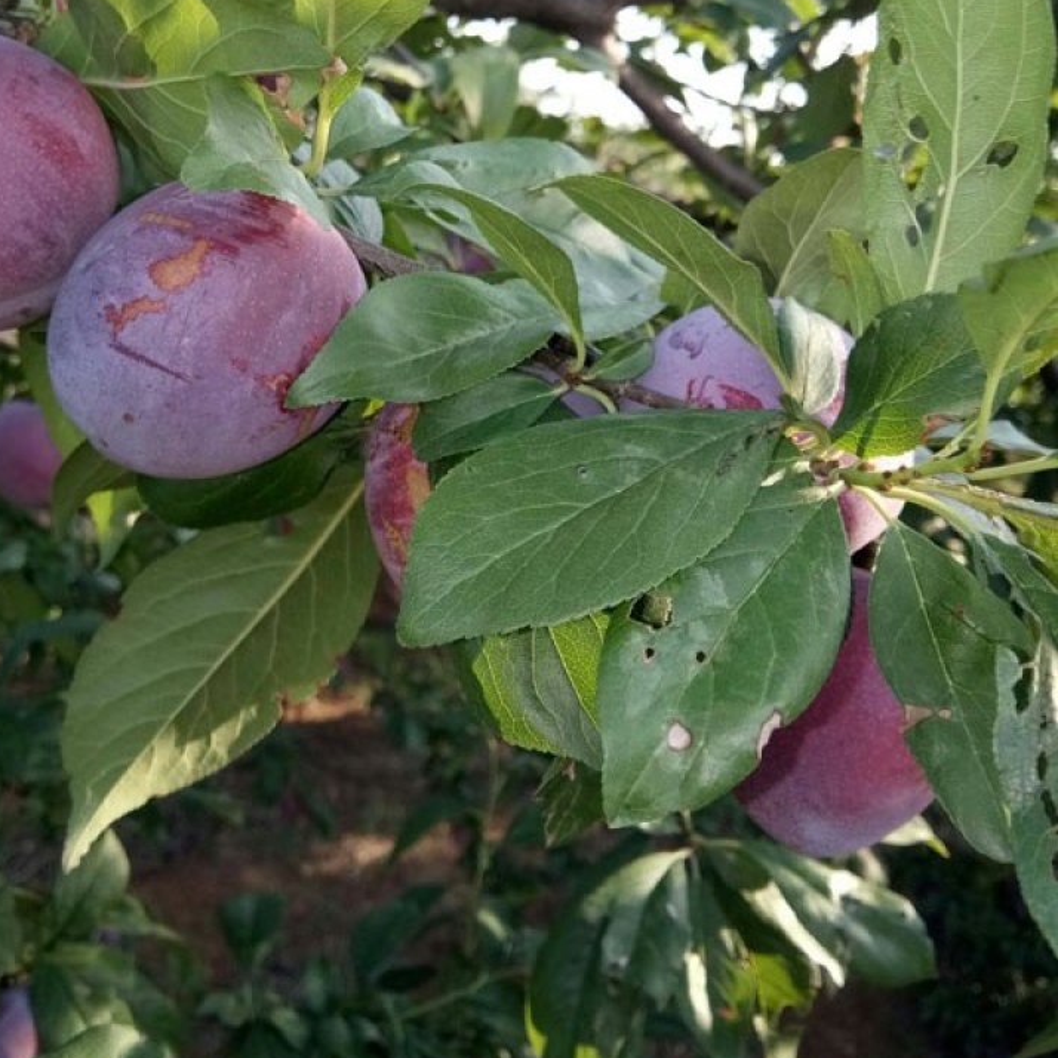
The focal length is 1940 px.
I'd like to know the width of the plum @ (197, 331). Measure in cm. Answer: 5.1 cm.
